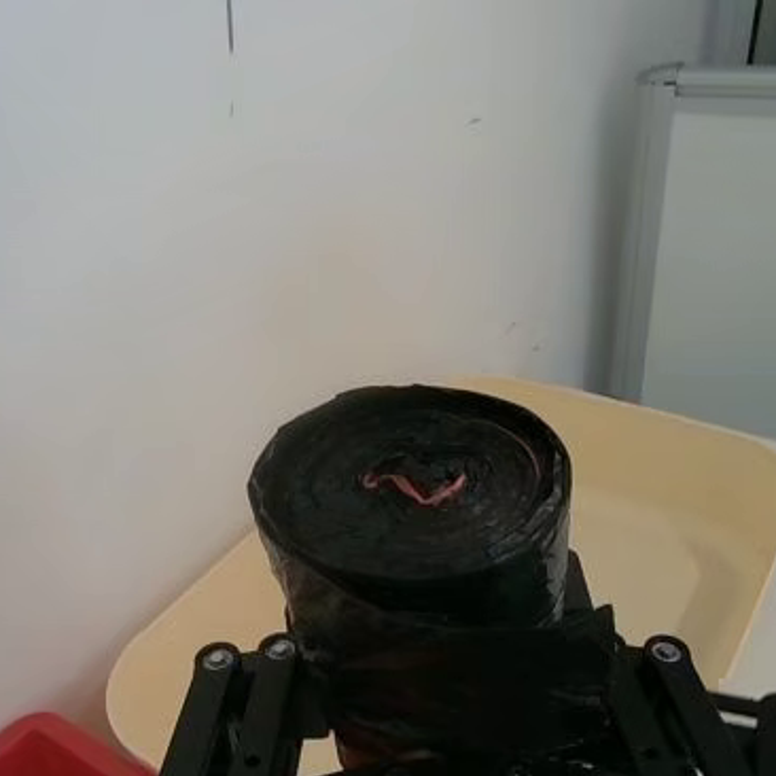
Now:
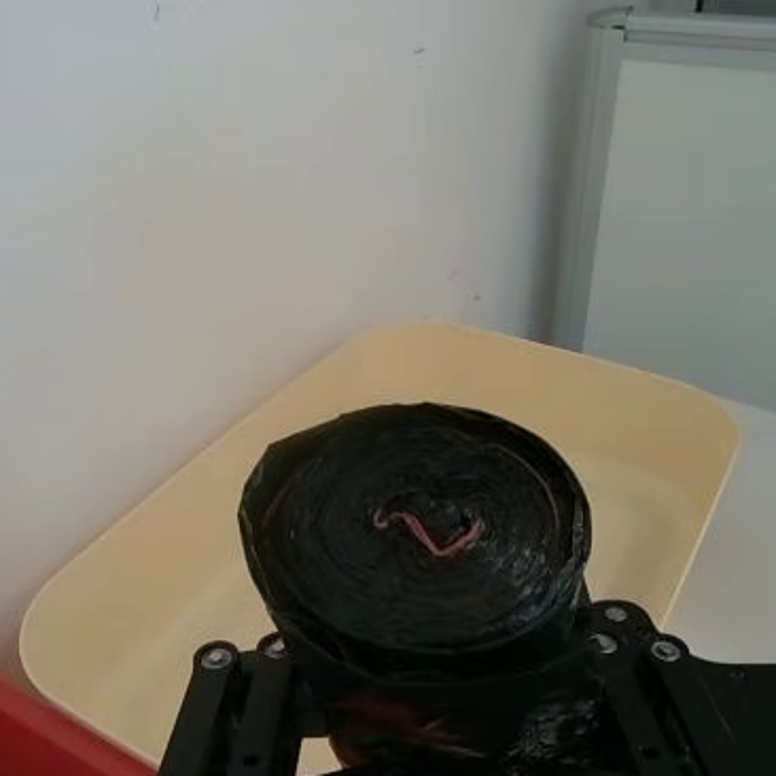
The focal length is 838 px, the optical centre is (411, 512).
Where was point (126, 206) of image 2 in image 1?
[202, 288]
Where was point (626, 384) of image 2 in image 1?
[684, 436]
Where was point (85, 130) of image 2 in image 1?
[166, 222]
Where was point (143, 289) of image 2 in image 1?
[217, 362]
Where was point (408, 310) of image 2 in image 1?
[467, 365]
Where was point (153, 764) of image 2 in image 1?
out of view
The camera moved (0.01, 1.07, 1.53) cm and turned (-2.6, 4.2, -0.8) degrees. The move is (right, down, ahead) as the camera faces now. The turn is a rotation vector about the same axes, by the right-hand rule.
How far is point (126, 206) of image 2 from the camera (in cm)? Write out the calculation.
Same point in image 1: (202, 288)
Lens distortion: small
With the camera's turn undone = (202, 288) rotated by (2.6, -4.2, 0.8) degrees = (136, 238)
Parallax in y = 238 - 206 = 32 px
Pixels from centre = 238 - 512 = -274 px
Depth = (focal length * move down - pixels from centre * move ahead) / parallax = (838 * 1.07 - (-274) * 1.53) / 32 = (896.66 - (-419.22)) / 32 = 1315.88 / 32 = 41.1 cm
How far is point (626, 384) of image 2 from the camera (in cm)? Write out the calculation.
Same point in image 1: (684, 436)
Lens distortion: small
With the camera's turn undone = (684, 436) rotated by (2.6, -4.2, 0.8) degrees = (620, 403)
Parallax in y = 403 - 384 = 19 px
Pixels from centre = 403 - 512 = -109 px
Depth = (focal length * move down - pixels from centre * move ahead) / parallax = (838 * 1.07 - (-109) * 1.53) / 19 = (896.66 - (-166.77)) / 19 = 1063.43 / 19 = 56.0 cm
